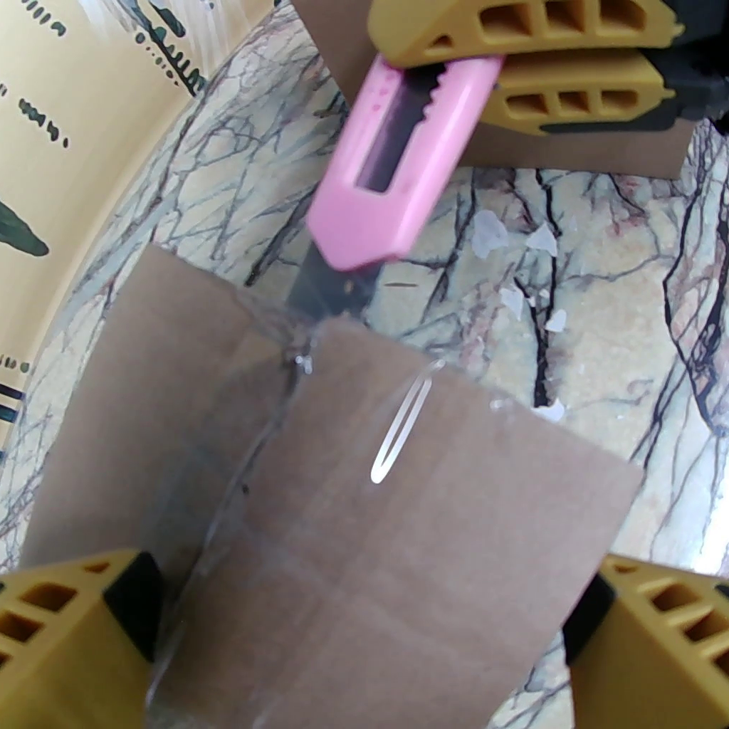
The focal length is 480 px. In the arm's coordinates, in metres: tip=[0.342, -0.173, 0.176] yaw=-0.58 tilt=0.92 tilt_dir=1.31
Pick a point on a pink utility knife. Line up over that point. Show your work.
Pink utility knife: pixel (395, 163)
Spot straight below the gripper: (335, 569)
Error right in the image ≈ 0.024 m
Error up in the image ≈ 0.079 m
Image right, in the arm's axes = (cos(yaw), sin(yaw)) = (cos(-0.58), sin(-0.58)) = (0.836, -0.548)
Image up, in the arm's axes = (-sin(yaw), cos(yaw)) = (0.548, 0.836)
Move = error right × image right + error up × image up = 0.024 × (0.836, -0.548) + 0.079 × (0.548, 0.836) = (0.063, 0.053) m
New position = tip + move = (0.342, -0.173) + (0.063, 0.053) = (0.405, -0.120) m
Length of the move = √(0.063² + 0.053²) = 0.082 m
Lined up before moving (within 0.02 m)? 0.082 ≥ 0.02, so no
